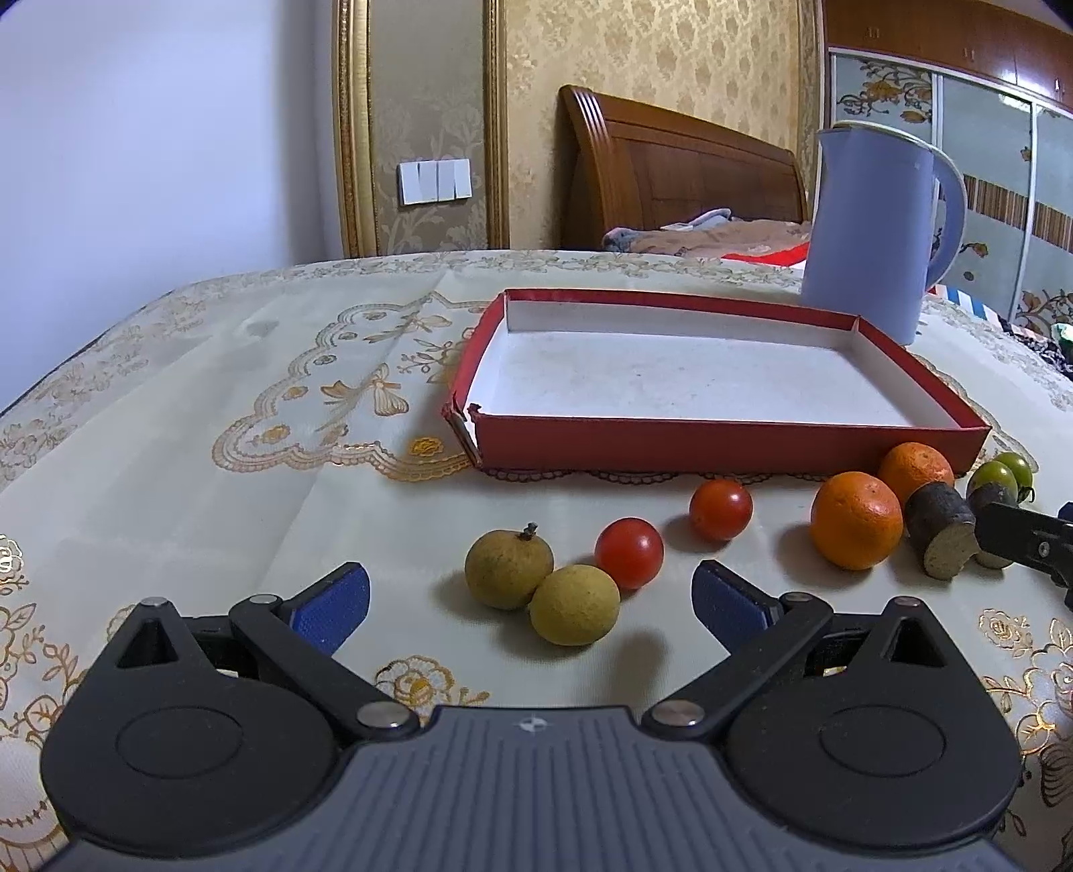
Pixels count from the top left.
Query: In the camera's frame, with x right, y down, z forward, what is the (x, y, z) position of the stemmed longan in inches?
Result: -0.3, 1.6, 6.4
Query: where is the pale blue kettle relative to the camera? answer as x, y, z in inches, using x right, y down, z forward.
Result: 13.6, -8.5, 15.2
